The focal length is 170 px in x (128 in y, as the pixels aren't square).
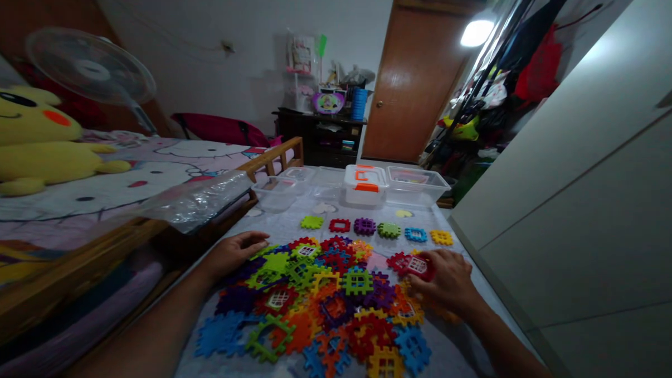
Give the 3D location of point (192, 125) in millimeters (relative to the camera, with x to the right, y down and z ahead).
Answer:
(-900, -541, 1213)

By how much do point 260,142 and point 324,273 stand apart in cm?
129.3

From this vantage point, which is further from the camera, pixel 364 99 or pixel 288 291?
pixel 364 99

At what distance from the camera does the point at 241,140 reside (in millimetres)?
1240

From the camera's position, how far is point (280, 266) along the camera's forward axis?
1.098 ft

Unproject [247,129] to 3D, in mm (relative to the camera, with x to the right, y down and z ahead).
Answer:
(-565, -513, 1200)

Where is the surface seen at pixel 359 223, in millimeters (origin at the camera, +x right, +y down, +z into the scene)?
(66, 123, 456)

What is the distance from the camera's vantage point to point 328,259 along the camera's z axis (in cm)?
34.8

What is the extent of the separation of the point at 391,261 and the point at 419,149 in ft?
8.71

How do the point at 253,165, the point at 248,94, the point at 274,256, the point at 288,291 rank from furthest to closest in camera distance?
the point at 248,94, the point at 253,165, the point at 274,256, the point at 288,291

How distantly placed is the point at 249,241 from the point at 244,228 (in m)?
0.09

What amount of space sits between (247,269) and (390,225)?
338 millimetres

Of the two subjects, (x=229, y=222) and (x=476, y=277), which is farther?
(x=476, y=277)

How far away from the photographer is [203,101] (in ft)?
6.73

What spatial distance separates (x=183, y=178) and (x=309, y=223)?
714 mm

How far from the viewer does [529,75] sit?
978 millimetres

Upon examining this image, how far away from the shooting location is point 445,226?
50.1 cm

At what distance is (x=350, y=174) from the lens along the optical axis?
23.02 inches

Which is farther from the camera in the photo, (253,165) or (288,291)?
(253,165)

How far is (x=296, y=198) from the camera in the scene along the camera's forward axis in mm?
593

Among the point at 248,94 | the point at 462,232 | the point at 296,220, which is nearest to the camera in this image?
the point at 296,220

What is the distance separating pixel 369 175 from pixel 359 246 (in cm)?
32.5

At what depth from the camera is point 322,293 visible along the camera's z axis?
296 mm
